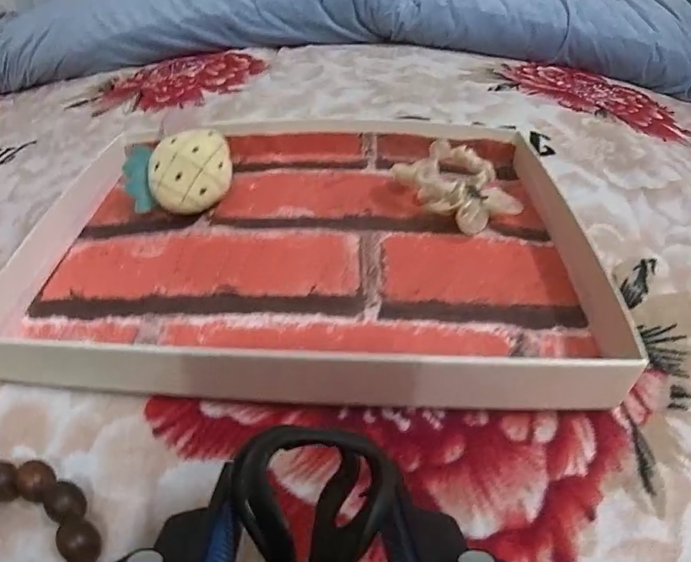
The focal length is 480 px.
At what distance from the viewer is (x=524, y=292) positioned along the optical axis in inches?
9.99

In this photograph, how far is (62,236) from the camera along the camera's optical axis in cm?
28.3

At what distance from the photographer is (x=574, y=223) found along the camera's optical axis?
10.17 inches

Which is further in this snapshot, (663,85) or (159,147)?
(663,85)

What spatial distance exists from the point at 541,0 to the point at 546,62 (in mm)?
113

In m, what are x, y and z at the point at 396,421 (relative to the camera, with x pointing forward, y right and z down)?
(0.198, 0.023, 0.060)

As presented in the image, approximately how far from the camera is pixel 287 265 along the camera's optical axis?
26.9 centimetres

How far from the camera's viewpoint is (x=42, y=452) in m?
0.178

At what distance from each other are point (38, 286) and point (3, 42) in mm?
858

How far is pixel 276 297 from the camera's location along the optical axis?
0.816ft

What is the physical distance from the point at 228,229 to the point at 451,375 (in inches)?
7.01

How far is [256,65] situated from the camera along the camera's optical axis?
631 mm

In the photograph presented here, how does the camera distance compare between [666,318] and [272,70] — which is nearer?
[666,318]

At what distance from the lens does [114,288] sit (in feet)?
0.839

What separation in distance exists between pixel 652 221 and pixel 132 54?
796 millimetres

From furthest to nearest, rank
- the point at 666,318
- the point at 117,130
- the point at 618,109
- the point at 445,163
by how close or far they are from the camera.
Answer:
the point at 618,109
the point at 117,130
the point at 445,163
the point at 666,318

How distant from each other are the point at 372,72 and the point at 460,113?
17.2 cm

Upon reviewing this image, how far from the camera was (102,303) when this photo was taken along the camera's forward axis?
247 millimetres

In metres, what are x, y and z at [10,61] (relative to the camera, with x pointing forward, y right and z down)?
(0.712, -0.656, -0.480)

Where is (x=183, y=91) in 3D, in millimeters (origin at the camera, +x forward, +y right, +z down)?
(559, -203, -253)

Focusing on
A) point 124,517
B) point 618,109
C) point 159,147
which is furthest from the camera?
point 618,109

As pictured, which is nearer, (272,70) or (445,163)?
(445,163)

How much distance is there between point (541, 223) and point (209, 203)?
0.222 m
